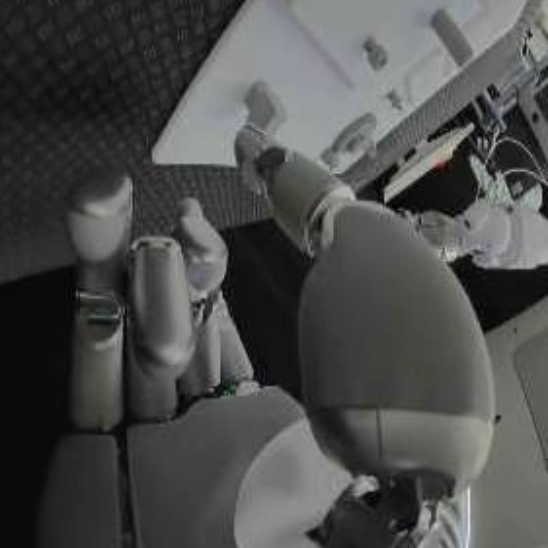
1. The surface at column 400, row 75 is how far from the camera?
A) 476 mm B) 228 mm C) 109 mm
B
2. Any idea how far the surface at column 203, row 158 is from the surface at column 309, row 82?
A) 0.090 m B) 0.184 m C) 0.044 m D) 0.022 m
A
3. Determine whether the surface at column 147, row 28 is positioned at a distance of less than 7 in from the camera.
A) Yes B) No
A
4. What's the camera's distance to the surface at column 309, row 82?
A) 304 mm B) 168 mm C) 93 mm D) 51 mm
B
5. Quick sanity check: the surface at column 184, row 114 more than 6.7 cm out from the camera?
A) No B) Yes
B
